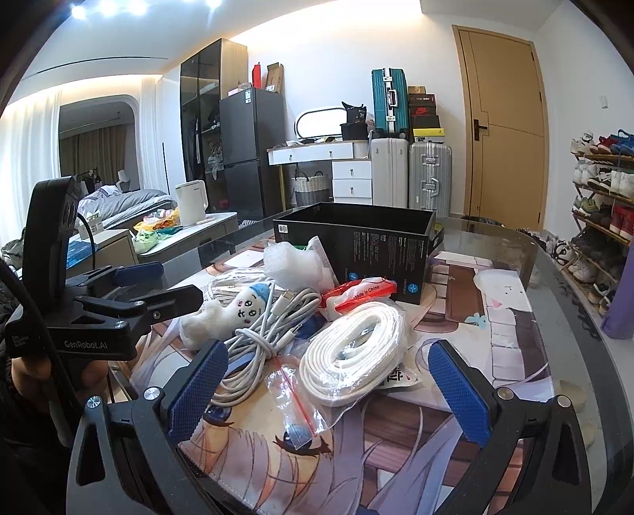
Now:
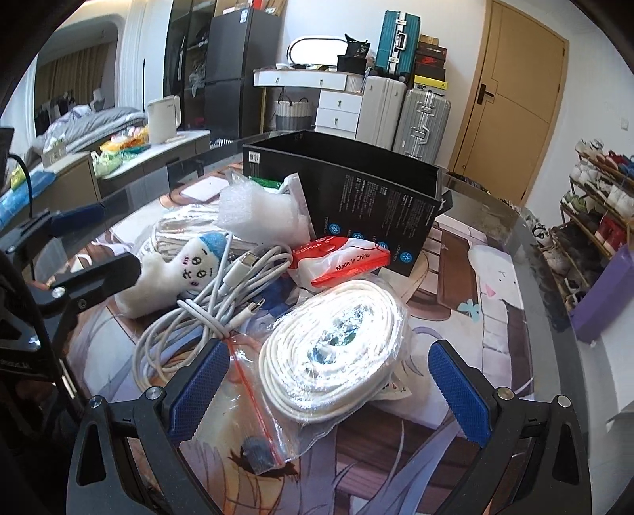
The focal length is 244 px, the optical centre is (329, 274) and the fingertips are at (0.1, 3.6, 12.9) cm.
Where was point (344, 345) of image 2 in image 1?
[361, 344]
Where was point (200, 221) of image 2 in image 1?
[247, 279]
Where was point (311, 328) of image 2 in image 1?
[336, 338]
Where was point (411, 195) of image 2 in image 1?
[405, 236]
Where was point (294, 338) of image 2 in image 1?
[324, 346]
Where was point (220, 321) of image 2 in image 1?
[269, 343]
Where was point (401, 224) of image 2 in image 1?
[403, 261]
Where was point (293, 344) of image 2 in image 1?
[324, 350]
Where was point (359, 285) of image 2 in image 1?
[370, 305]
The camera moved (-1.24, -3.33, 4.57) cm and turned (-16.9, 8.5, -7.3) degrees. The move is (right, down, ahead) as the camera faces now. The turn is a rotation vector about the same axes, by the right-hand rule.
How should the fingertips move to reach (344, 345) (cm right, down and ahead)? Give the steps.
Same point in image 1: (361, 344)
Lens distortion: small
Without the rotation = (361, 344) rotated by (16.9, -8.5, 7.3) degrees = (320, 271)
Shift in y = 271 - 345 = -74 px
Pixels from centre = 271 - 274 = -3 px
Depth = (focal length * move down - pixels from centre * move ahead) / shift = (244 * (-3.33) - (-3) * 4.57) / (-74) = (-812.52 - (-13.71)) / (-74) = -798.81 / (-74) = 10.8 cm
Right of the camera = (x - centre x) * depth / focal length = (344 - 329) * 10.8 / 244 = 0.7 cm
Down from the camera = (y - centre y) * depth / focal length = (345 - 274) * 10.8 / 244 = 3.1 cm
Offset = (right, down, depth) - fingertips = (0.7, 3.1, 10.8) - (0.1, 3.6, 12.9) = (0.6, -0.5, -2.1) cm
Would the fingertips close on that exact spot? yes
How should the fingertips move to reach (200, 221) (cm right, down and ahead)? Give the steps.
Same point in image 1: (247, 279)
Lens distortion: too large to triangulate
Depth by eye ≈ 16.7 cm
Right of the camera ≈ -10.0 cm
Down from the camera ≈ -4.1 cm
Offset = (right, down, depth) - fingertips = (-10.0, -4.1, 16.7) - (0.1, 3.6, 12.9) = (-10.1, -7.7, 3.8) cm
Would the fingertips close on that exact spot? no
